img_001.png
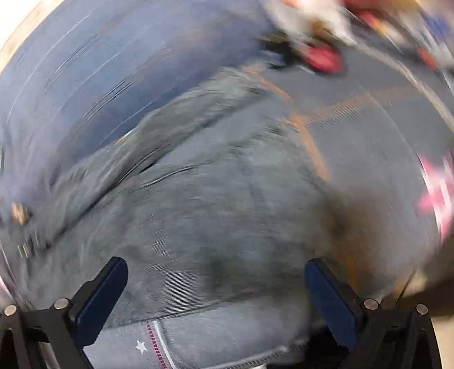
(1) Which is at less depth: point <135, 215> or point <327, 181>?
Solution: Point <327, 181> is closest.
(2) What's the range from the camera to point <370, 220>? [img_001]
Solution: 15.2 cm or so.
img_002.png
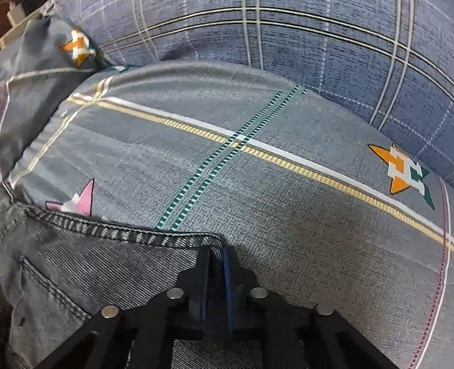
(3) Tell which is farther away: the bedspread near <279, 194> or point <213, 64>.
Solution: Point <213, 64>, I'd say.
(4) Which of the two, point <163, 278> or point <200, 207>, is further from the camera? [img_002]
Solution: Point <200, 207> is the more distant one.
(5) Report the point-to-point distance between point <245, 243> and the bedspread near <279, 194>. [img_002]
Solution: Close to 4.4 cm.
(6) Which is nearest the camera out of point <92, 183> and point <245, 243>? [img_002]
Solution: That's point <245, 243>.
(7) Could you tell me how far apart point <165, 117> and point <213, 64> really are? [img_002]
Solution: Estimated: 9.5 cm.
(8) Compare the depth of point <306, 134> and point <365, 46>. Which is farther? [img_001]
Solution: Looks like point <365, 46>.
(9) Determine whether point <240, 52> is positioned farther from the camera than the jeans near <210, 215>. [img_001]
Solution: Yes.
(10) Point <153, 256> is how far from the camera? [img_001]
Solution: About 18.9 cm from the camera.
